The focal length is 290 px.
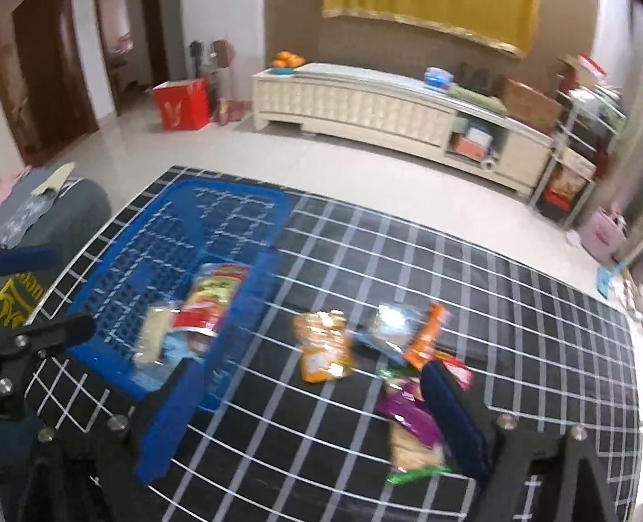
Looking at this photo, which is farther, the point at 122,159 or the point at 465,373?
the point at 122,159

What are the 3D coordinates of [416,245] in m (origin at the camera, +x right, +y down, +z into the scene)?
(0.158, -0.027, 0.467)

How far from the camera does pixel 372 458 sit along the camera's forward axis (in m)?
0.26

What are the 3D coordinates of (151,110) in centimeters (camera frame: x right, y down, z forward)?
(-162.5, -150.9, 220.7)

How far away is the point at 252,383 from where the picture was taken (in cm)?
30.6

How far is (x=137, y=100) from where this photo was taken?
257.2 centimetres

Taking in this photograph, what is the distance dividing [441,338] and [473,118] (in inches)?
56.96

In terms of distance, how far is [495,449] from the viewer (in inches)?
2.27

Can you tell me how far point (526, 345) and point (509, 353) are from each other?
0.04m

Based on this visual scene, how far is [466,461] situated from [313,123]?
1749mm

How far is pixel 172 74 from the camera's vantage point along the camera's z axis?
8.681 ft

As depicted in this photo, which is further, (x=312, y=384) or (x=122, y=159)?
(x=122, y=159)

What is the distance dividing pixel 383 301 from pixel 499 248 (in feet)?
3.38

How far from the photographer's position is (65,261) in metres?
0.56

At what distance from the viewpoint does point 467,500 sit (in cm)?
21.2

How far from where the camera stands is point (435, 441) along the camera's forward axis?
0.25 metres

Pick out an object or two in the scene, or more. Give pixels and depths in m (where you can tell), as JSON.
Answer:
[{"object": "orange pack", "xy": [324, 343], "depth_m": 0.338}, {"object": "purple pack", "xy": [407, 414], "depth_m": 0.268}, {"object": "basket", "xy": [129, 282], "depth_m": 0.292}, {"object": "orange stick", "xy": [426, 334], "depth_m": 0.329}, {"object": "clear pack", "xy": [388, 324]}]

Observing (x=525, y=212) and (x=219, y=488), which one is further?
(x=525, y=212)
